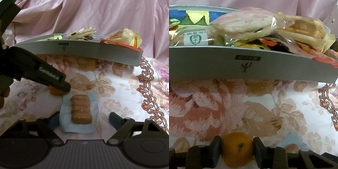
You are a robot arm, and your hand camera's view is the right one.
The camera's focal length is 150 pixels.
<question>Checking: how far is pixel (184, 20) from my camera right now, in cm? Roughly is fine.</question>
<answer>I'd estimate 28 centimetres.</answer>
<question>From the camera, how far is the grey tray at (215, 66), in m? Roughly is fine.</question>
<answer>Roughly 0.12 metres.</answer>
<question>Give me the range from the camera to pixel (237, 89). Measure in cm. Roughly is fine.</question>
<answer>It's about 19 centimetres away.</answer>
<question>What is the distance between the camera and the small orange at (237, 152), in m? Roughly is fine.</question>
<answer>Looks like 0.12 metres.</answer>
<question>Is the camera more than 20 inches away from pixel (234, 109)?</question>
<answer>nope</answer>
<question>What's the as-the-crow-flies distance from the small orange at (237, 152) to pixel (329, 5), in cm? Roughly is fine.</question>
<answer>Roughly 71 centimetres.</answer>
